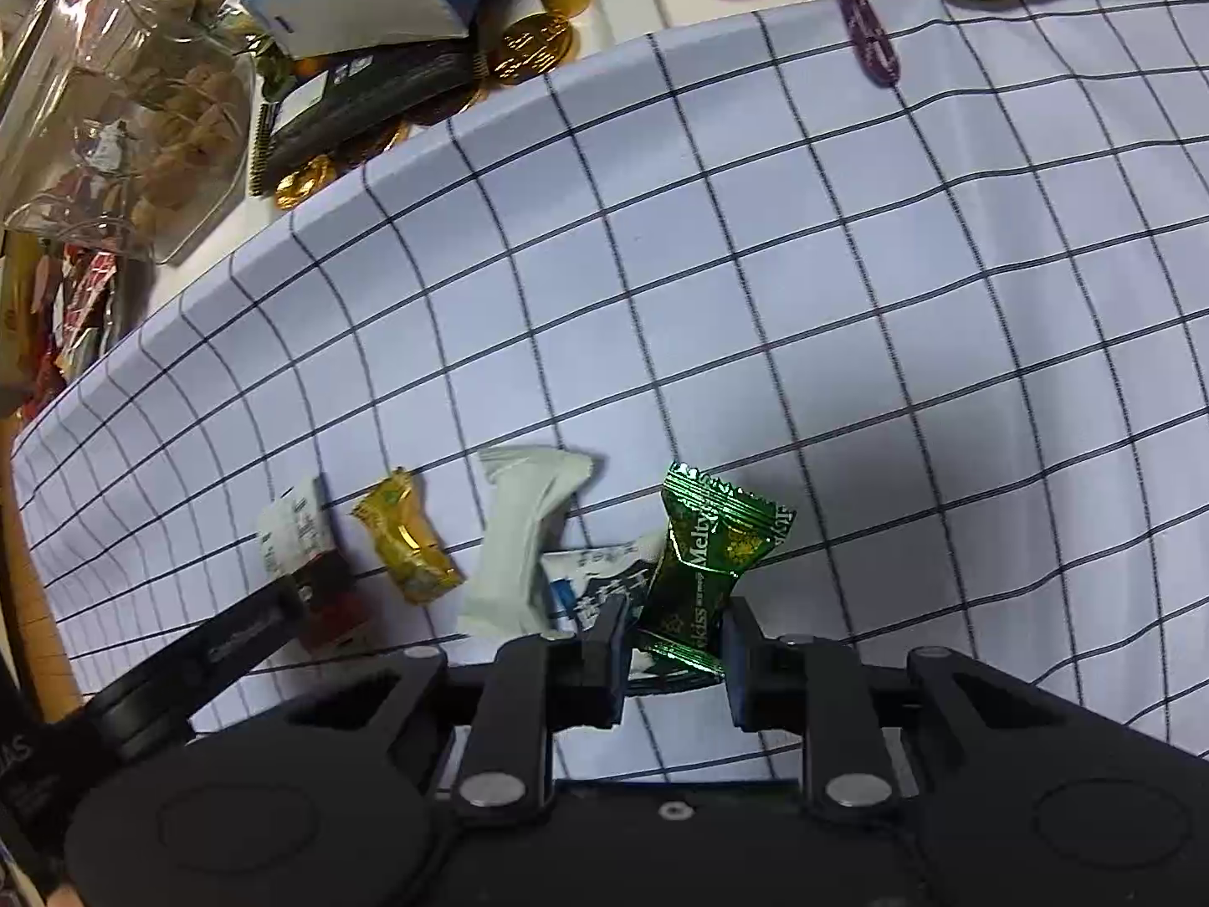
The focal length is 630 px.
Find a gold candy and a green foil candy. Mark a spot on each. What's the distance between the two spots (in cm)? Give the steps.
Gold candy: at (536, 43), depth ≈ 21.0 cm
Green foil candy: at (722, 527), depth ≈ 13.4 cm
Offset across the image ≈ 19.9 cm
Depth offset = 21.0 − 13.4 = 7.6 cm
Distance = √(offset across the image² + depth offset²) = √(19.9² + 7.6²) = 21.3 cm
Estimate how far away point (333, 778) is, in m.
0.053
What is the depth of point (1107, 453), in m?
0.177
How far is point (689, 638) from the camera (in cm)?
13.5
